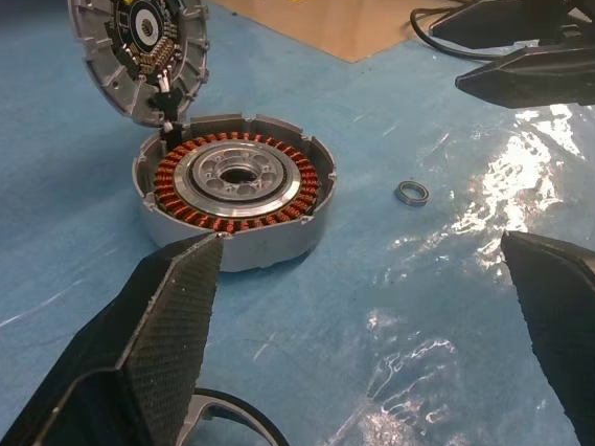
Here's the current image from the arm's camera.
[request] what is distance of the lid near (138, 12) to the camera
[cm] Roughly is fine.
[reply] The camera is separated from the lid near (138, 12) by 19 cm.
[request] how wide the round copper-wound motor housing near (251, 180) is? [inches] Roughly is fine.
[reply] A grasp on the round copper-wound motor housing near (251, 180) requires a jaw opening of about 3 in.
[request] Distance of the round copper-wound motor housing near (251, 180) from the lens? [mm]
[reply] Seen from the camera, the round copper-wound motor housing near (251, 180) lies at a depth of 204 mm.
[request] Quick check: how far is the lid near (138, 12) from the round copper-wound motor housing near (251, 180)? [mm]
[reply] The lid near (138, 12) and the round copper-wound motor housing near (251, 180) sit about 93 mm from each other.
